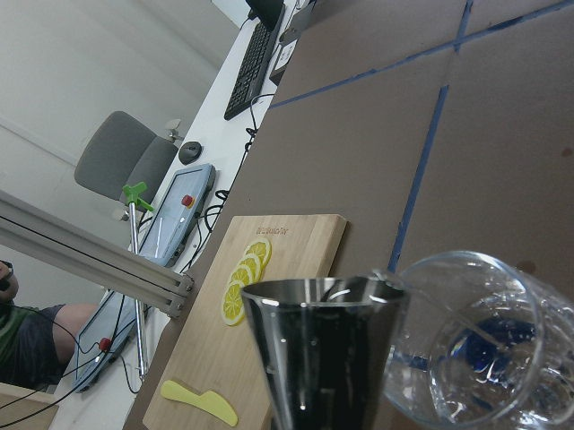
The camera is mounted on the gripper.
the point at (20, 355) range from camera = 1.32 m
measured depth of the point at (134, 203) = 1.24 m
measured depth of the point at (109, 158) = 2.14 m
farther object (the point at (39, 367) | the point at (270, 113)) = The point at (39, 367)
